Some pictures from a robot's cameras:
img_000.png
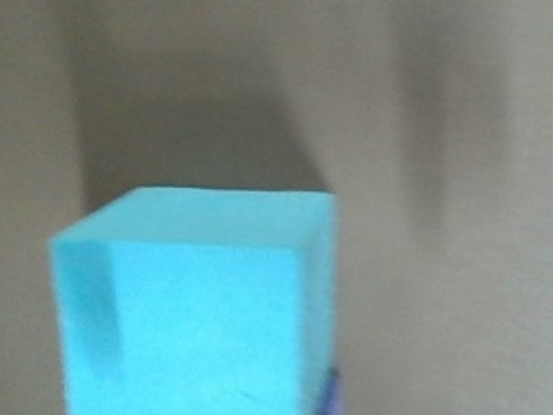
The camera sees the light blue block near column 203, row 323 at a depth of 18 cm.
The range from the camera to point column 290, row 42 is 21 cm.
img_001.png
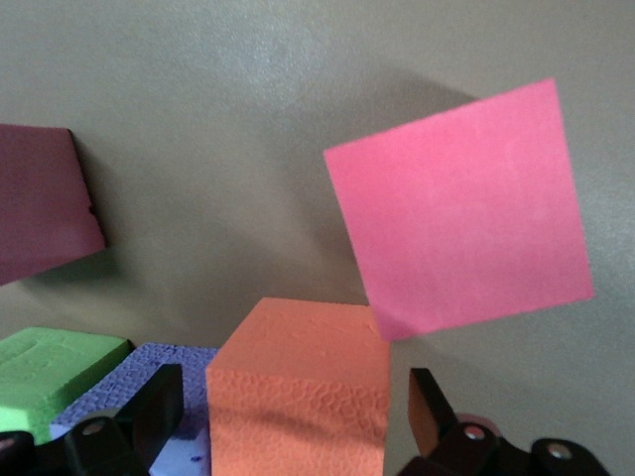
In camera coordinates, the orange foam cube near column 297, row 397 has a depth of 12 cm.
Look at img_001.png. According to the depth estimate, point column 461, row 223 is 10 cm from the camera.
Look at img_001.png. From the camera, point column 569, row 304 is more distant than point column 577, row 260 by 6 cm.
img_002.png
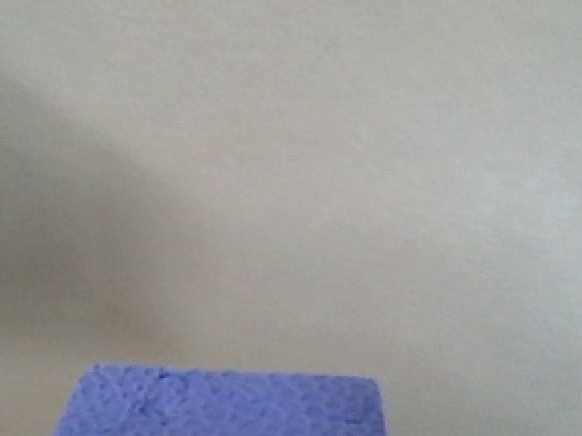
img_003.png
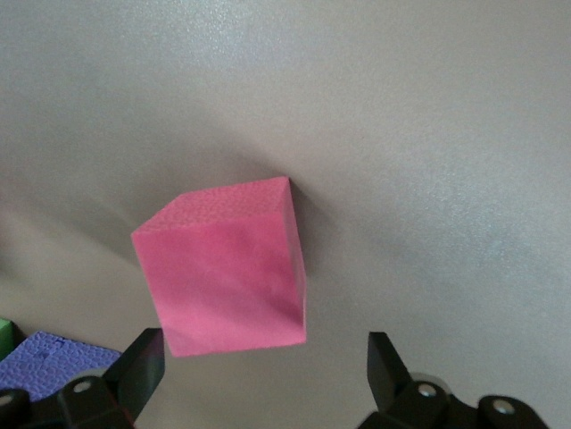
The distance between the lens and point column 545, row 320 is 21 cm.
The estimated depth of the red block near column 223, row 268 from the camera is 14 cm.
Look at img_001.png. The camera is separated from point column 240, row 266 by 18 cm.
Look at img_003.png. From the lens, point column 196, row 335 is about 15 cm away.
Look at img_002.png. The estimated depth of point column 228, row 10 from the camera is 26 cm.
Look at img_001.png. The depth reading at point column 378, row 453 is 12 cm.
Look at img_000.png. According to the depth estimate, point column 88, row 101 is 23 cm from the camera.
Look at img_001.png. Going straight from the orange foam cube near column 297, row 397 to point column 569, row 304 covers 12 cm.
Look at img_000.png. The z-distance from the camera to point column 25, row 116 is 24 cm.
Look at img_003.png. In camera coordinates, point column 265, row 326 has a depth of 14 cm.
